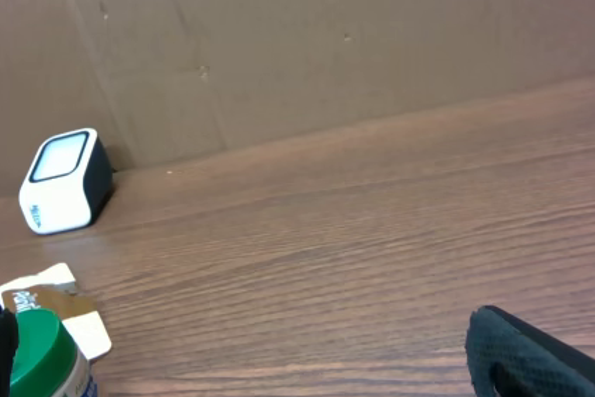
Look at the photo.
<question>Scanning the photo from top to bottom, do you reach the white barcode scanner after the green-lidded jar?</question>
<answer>no</answer>
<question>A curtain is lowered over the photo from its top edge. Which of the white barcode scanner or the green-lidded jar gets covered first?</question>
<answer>the white barcode scanner</answer>
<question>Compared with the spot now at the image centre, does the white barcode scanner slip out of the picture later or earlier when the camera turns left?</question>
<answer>later</answer>
